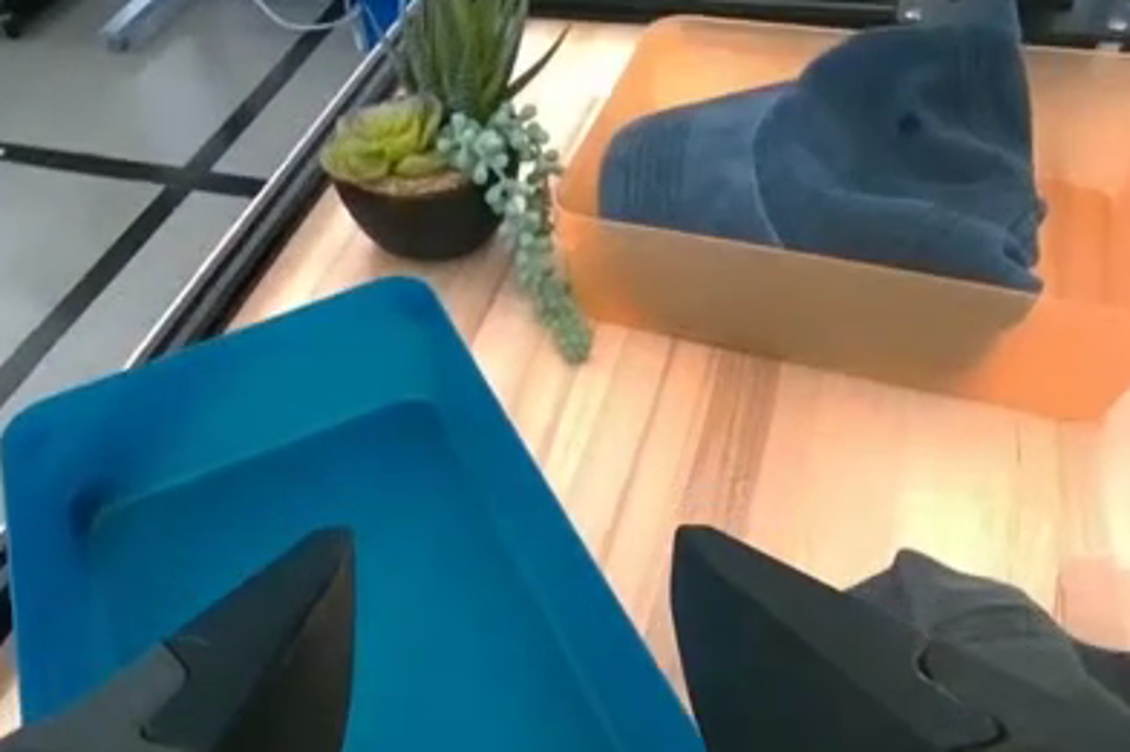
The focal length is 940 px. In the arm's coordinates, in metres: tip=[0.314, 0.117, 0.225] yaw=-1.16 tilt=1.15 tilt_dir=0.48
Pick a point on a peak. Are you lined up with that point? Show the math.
Peak: at (975, 44)
Going straight down, the gripper lands: below the image
Error right in the image: about 0.215 m
Error up in the image: about 0.345 m
Image right, in the arm's axes = (cos(yaw), sin(yaw)) = (cos(-1.16), sin(-1.16)) = (0.399, -0.917)
Image up, in the arm's axes = (-sin(yaw), cos(yaw)) = (0.917, 0.399)
Move = error right * image right + error up * image up = 0.215 * (0.399, -0.917) + 0.345 * (0.917, 0.399) = (0.402, -0.059) m
Target = tip + move = (0.314, 0.117) + (0.402, -0.059) = (0.716, 0.058) m
Length of the move = sqrt(0.402^2 + (-0.059)^2) = 0.406 m
Lined up (within 0.02 m)? 0.406 >= 0.02, so no
